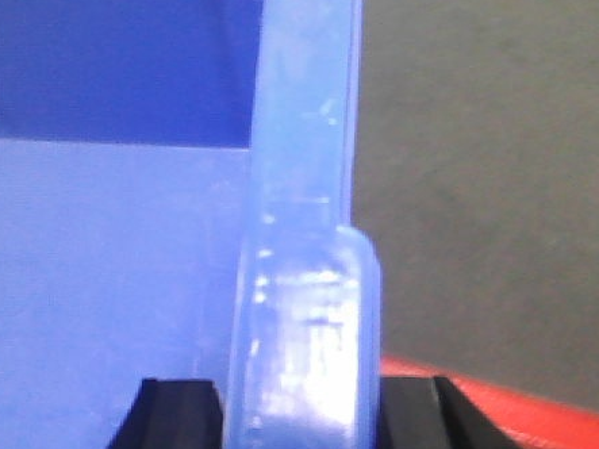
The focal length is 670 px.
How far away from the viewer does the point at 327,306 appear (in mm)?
100

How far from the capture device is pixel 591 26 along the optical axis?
2.217 ft

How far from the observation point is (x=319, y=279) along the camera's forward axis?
0.102 meters

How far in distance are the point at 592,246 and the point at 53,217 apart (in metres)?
0.429

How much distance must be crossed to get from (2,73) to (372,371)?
23.0 cm

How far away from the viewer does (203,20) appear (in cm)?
24.0

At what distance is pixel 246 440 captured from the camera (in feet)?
0.299

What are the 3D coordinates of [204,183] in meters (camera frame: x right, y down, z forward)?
(-0.044, -0.019, 0.307)

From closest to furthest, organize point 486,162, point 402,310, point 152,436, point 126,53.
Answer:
point 152,436
point 126,53
point 402,310
point 486,162

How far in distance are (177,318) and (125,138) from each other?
0.291 ft

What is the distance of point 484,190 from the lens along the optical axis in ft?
1.974

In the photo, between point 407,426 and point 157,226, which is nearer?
point 407,426

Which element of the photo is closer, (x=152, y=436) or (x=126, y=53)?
(x=152, y=436)

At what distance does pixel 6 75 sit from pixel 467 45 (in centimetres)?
49.5

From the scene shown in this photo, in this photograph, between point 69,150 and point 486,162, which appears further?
point 486,162

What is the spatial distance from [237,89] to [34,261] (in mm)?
116

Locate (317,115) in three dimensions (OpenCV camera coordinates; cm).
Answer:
(0.3, -1.9, 11.5)

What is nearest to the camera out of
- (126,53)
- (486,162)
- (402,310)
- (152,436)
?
(152,436)

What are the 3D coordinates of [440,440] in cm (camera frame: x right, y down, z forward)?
(2.0, 3.0, 9.4)

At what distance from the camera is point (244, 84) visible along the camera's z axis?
0.274 metres

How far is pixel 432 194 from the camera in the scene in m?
0.562

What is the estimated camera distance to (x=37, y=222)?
29.8cm

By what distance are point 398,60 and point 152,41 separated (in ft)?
1.520
